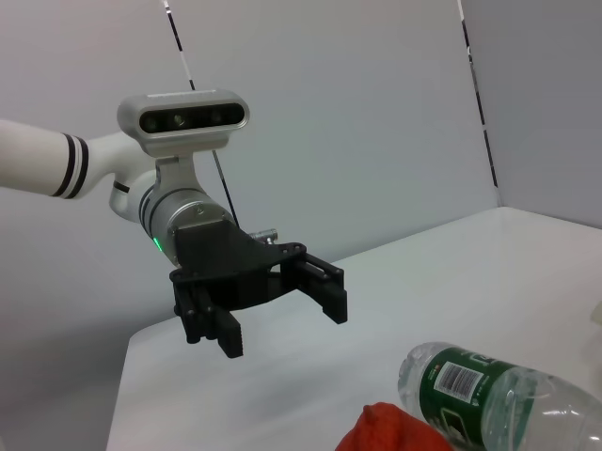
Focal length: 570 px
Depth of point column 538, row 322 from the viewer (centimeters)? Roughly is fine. 52 centimeters.
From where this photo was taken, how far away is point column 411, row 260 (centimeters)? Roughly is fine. 77 centimeters.
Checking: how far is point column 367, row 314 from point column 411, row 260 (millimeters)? 155 millimeters.
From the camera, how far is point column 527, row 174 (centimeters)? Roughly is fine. 81 centimeters.
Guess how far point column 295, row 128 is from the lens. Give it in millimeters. 823 millimeters.
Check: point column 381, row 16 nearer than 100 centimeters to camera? Yes.
